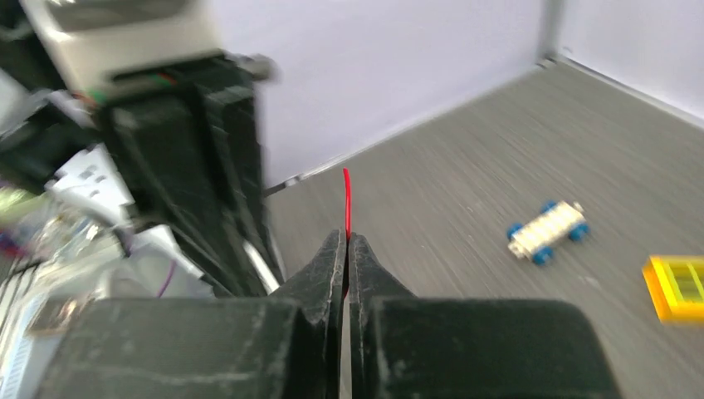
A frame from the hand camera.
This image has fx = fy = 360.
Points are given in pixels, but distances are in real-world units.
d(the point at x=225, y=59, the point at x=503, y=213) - 506 mm
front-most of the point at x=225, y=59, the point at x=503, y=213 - the point at x=225, y=59
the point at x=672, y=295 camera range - 397 mm
